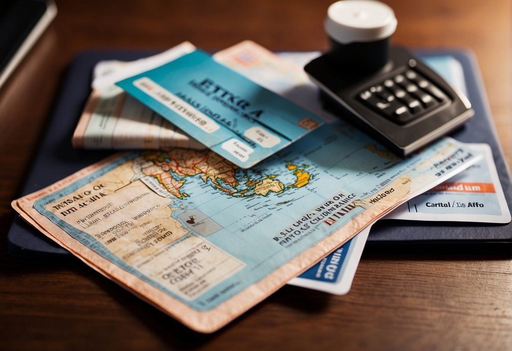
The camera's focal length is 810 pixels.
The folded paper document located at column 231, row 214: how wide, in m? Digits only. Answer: 0.154
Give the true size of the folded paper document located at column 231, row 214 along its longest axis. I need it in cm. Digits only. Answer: 28.7
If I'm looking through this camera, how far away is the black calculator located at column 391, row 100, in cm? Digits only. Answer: 57.5
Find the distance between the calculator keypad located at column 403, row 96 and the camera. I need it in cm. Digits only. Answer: 57.7
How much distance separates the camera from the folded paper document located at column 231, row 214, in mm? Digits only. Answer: 527
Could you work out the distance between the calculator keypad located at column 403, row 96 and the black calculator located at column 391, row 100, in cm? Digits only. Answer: 0.9
